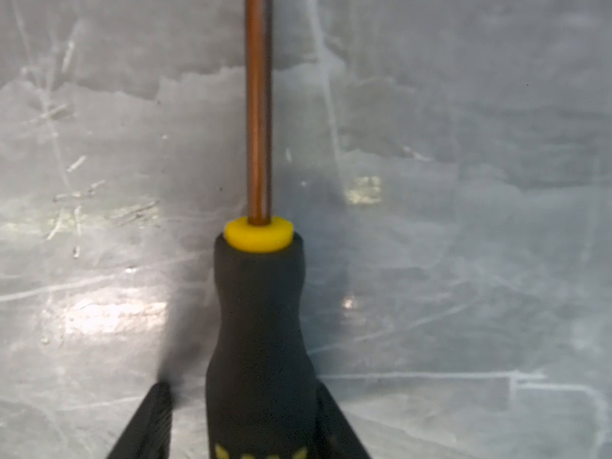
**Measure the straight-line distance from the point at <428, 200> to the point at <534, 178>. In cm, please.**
2.2

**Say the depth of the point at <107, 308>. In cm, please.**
8.0

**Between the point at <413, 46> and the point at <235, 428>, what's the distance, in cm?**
8.0

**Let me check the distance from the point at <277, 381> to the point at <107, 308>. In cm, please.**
4.8

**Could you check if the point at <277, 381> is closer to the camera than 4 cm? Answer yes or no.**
No.

